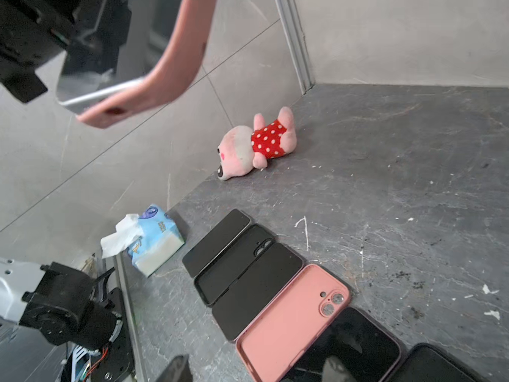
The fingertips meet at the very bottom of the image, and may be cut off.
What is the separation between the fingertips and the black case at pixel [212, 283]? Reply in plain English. The black case at pixel [212, 283] sits 34.5cm from the gripper's fingertips.
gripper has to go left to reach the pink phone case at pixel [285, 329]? no
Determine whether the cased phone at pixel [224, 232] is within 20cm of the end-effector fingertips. no
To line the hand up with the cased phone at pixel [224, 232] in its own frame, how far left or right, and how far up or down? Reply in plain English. Aligning the claw with the cased phone at pixel [224, 232] in the gripper's own frame takes 6.9cm to the left and 14.9cm down.
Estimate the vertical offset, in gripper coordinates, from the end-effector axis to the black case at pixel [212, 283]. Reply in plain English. The up/down move of the end effector in its own frame that lines it up with the black case at pixel [212, 283] is 18.8cm down.
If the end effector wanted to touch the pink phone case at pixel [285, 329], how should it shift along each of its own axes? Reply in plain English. Measured from the fingertips in the gripper frame, the pink phone case at pixel [285, 329] lies 3.2cm to the right, 16.8cm down and 17.0cm forward.
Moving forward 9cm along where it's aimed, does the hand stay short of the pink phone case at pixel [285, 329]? yes
